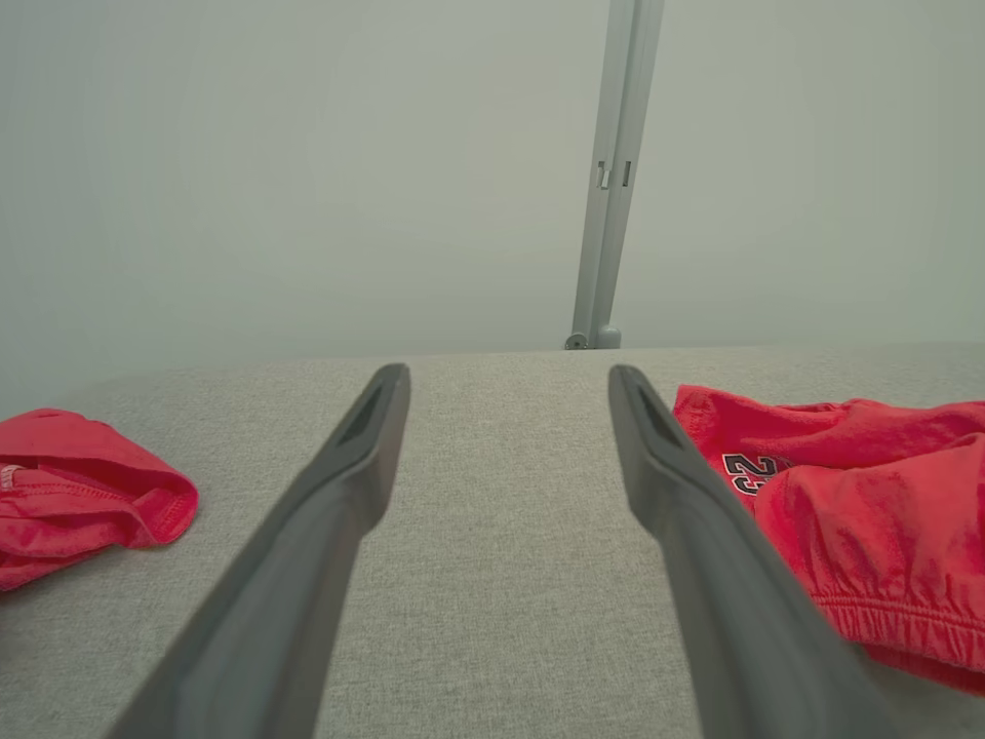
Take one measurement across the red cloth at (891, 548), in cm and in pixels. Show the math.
True size ≈ 12.3 cm
Edges: (886, 663), (899, 407)
Size in the image = √((899 - 886)² + (663 - 407)²) = 256 px
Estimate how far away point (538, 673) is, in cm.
21.9
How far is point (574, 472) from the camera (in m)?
0.326
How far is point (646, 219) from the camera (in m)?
0.746
